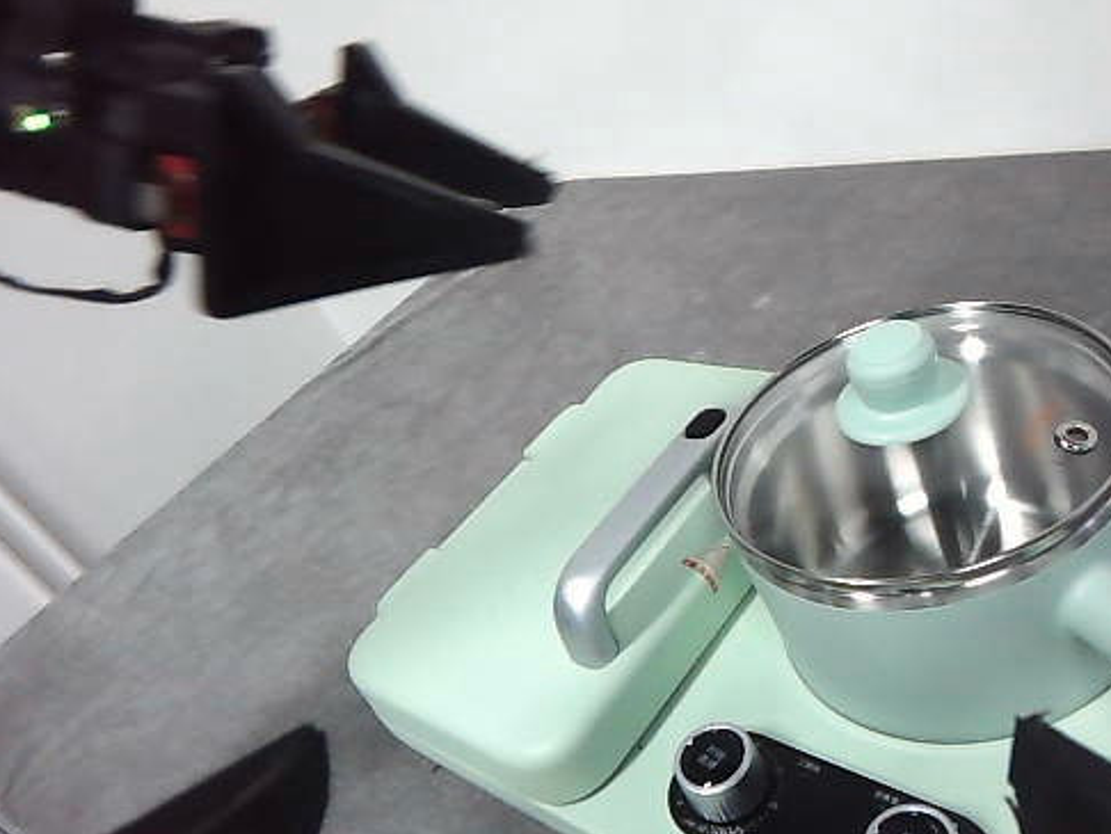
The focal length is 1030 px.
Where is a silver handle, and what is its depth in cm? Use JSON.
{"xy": [581, 604], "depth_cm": 42.7}
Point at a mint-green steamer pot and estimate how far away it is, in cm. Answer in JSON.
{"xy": [981, 432], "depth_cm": 37.8}
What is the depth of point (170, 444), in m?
1.52
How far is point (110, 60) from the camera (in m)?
0.29
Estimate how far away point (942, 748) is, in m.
0.39
